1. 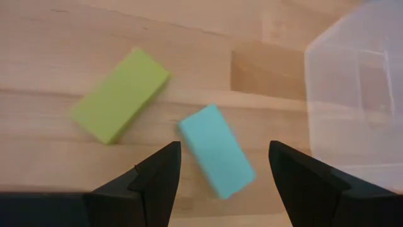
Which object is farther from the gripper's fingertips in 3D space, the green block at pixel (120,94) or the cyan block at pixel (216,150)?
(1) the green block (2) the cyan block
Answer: 1
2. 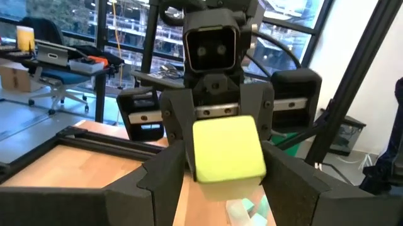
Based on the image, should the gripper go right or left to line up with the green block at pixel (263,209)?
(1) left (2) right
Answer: 2
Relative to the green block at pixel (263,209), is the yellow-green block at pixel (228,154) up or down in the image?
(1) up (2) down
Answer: 1
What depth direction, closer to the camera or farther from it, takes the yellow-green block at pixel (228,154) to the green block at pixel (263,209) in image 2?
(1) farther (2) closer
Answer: 1
